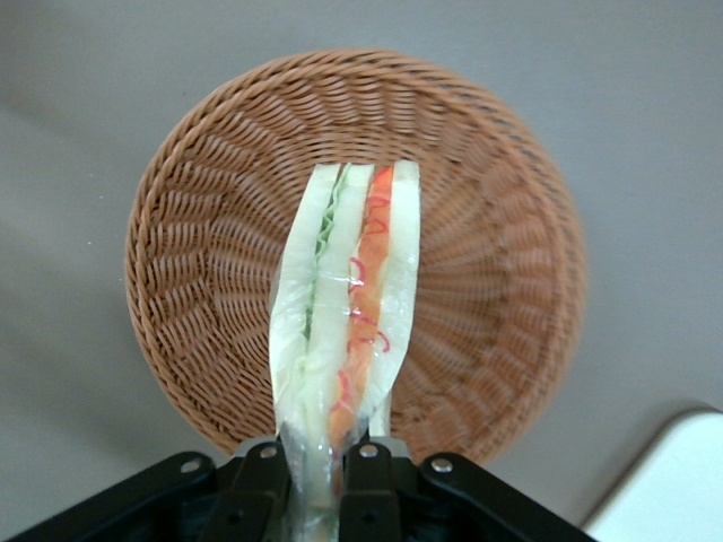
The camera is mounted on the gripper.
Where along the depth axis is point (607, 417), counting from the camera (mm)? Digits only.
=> 341
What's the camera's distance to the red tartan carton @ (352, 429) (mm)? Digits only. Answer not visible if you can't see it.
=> not visible
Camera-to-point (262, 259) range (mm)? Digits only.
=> 320
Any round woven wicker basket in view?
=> yep
